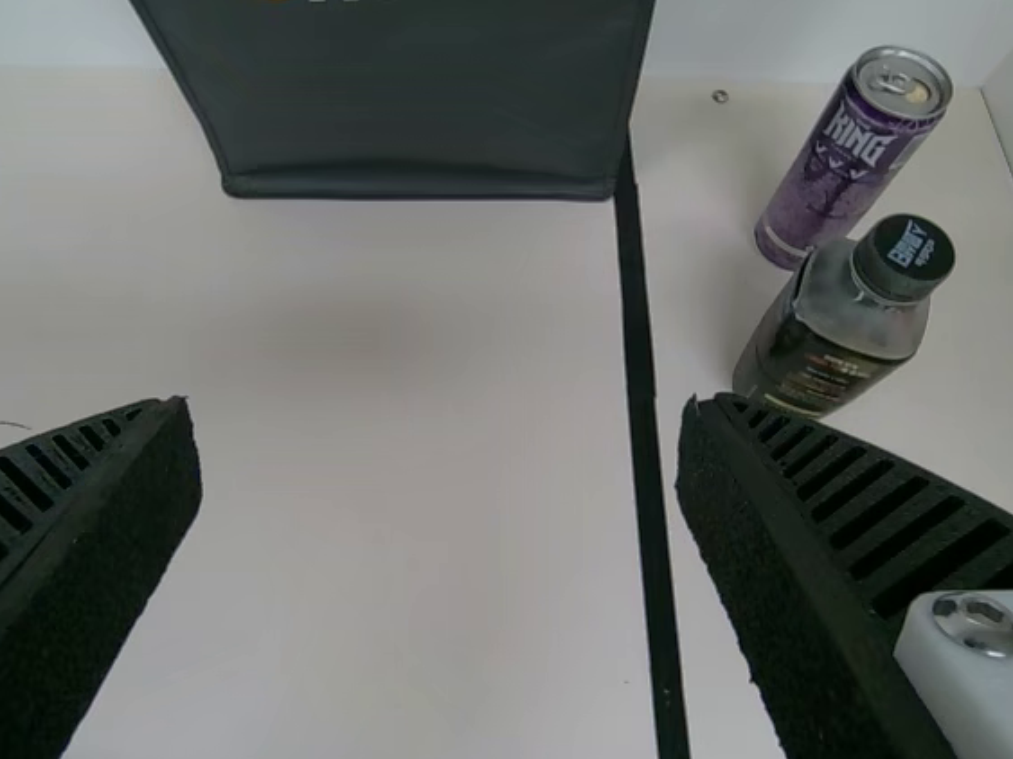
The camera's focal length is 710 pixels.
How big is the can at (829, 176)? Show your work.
Physical size ≈ 15.6 cm
Endpoints: (765, 256), (926, 56)
Size in pixels = √((926 - 765)² + (256 - 56)²) = 257 px
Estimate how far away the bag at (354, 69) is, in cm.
43.4
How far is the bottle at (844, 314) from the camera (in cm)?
35.0
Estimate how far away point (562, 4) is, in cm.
38.3
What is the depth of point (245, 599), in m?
0.409
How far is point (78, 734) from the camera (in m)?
0.378
